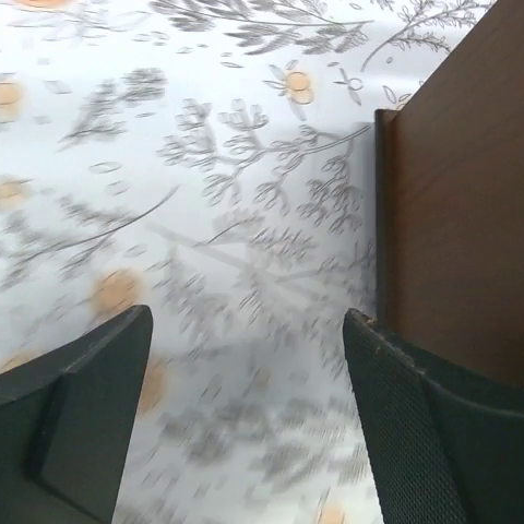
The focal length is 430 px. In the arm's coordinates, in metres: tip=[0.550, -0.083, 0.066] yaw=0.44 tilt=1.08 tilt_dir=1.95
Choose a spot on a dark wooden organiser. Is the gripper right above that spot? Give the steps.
Dark wooden organiser: pixel (490, 163)
Spot straight below the gripper: (234, 325)
Error right in the picture ≈ 0.067 m
Error up in the picture ≈ 0.041 m
Picture right, in the arm's axes = (cos(yaw), sin(yaw)) = (cos(0.44), sin(0.44)) = (0.905, 0.426)
Picture up, in the arm's axes = (-sin(yaw), cos(yaw)) = (-0.426, 0.905)
Move = error right × picture right + error up × picture up = 0.067 × (0.905, 0.426) + 0.041 × (-0.426, 0.905) = (0.043, 0.066) m
Target = tip + move = (0.550, -0.083) + (0.043, 0.066) = (0.593, -0.017) m
Distance to move = √(0.043² + 0.066²) = 0.079 m
Lined up (within 0.02 m)? 0.079 ≥ 0.02, so no
